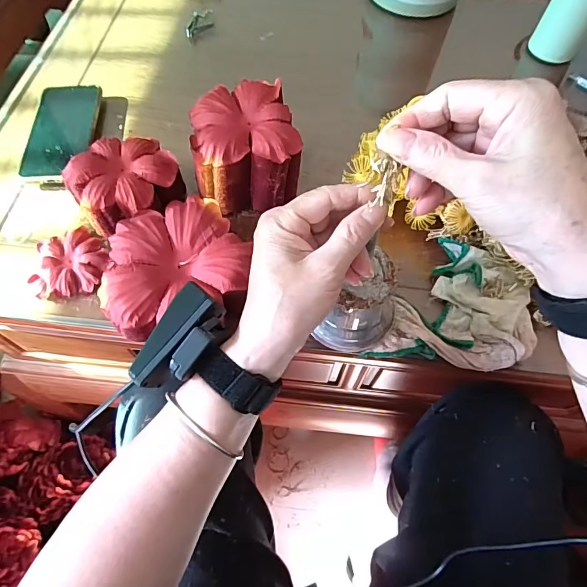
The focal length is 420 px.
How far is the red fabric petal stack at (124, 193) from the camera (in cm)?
43.1
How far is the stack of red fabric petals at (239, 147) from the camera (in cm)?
43.9
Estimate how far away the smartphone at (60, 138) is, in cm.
49.8
